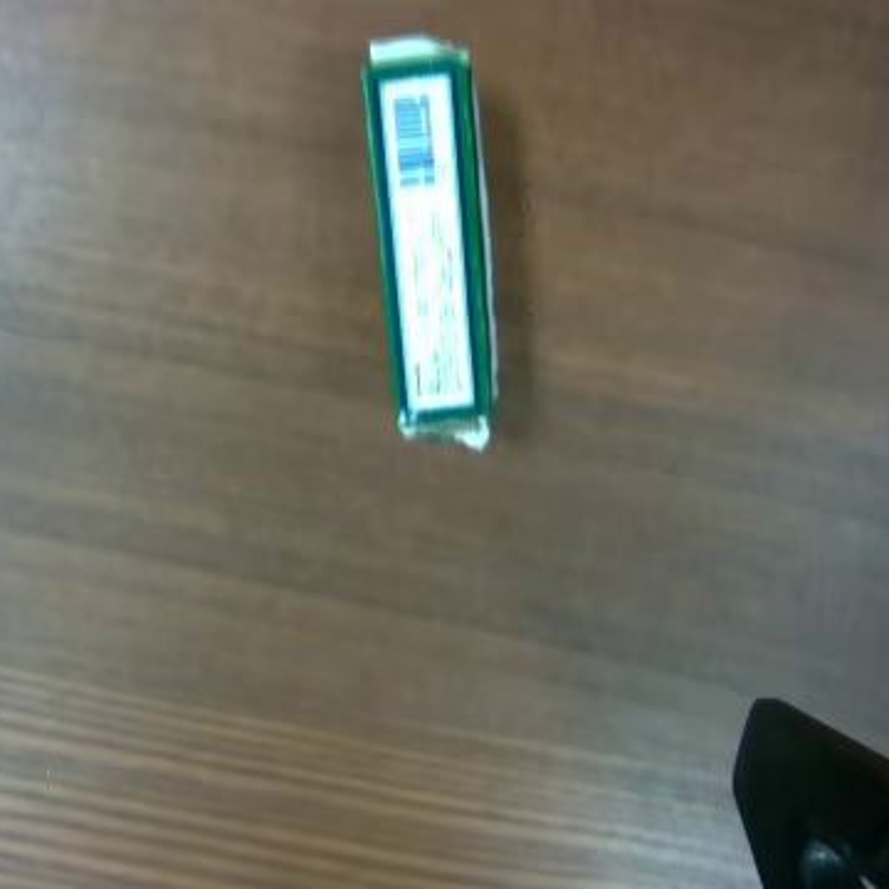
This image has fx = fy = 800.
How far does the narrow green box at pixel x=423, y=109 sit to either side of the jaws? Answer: right: 0.6 in
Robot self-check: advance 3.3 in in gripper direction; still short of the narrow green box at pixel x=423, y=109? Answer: yes
